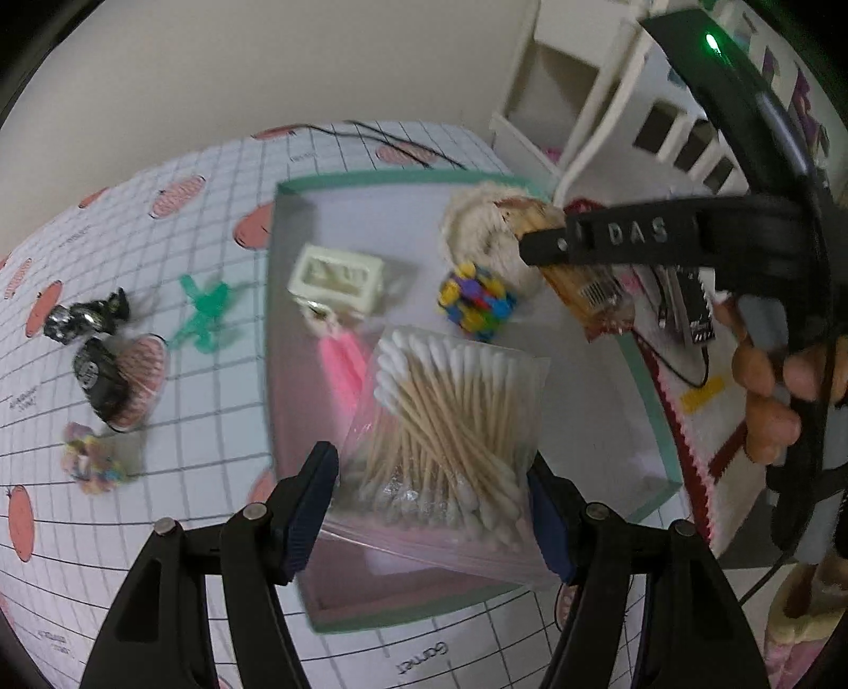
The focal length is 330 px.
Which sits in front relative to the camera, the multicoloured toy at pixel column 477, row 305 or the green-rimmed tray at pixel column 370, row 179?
multicoloured toy
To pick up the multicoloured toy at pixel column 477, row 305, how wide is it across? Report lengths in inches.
1.6
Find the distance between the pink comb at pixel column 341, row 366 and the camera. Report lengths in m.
0.157
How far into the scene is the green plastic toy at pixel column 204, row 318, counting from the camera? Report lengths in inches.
6.9
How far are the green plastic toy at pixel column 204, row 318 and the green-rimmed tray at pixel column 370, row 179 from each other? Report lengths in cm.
17.1
